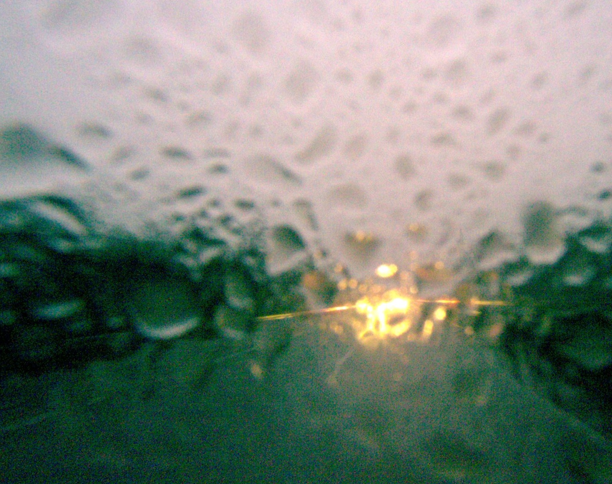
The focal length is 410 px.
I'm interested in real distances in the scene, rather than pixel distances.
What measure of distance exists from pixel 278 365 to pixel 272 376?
66.7 inches

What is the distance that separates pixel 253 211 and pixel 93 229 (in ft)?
80.2

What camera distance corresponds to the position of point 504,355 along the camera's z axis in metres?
10.0

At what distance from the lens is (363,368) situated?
935 centimetres

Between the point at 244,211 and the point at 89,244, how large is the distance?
1938cm

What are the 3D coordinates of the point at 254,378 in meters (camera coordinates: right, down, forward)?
(-1.13, 3.10, 9.36)

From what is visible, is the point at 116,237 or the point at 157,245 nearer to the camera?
the point at 157,245

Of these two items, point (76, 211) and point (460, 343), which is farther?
point (76, 211)

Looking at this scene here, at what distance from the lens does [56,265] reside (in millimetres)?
34737

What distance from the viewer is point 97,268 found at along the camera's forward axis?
56.1 m

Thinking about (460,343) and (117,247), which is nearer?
(460,343)

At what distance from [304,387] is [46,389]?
5.92 metres

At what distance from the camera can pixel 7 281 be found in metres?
46.9

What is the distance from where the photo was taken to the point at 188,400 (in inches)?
303

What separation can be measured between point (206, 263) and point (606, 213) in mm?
61539

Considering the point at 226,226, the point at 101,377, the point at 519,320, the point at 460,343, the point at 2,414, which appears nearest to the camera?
the point at 2,414

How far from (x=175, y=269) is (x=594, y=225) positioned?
6637cm

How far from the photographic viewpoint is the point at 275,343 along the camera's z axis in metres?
17.3

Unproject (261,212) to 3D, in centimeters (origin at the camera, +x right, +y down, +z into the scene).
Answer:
(-582, -402, 6385)

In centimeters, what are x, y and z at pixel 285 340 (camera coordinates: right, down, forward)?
(-88, 450, 1883)

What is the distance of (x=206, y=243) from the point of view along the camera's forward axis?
62112 mm

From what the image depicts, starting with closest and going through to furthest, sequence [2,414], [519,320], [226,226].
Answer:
[2,414], [519,320], [226,226]

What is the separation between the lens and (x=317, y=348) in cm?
1487
